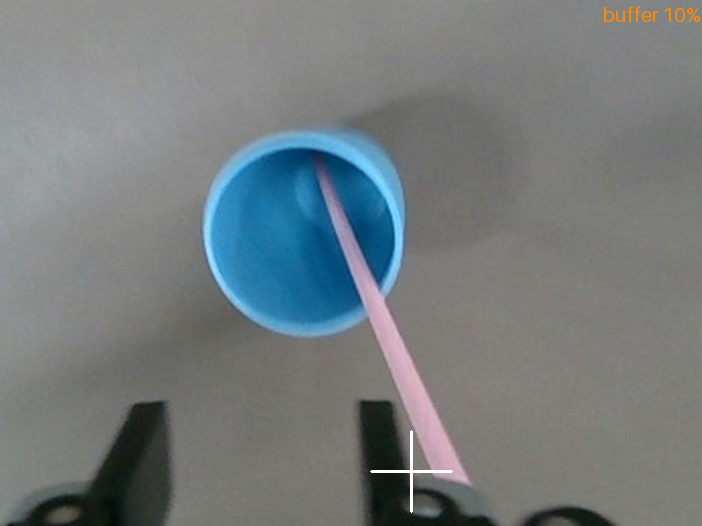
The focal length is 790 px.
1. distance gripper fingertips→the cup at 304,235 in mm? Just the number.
210
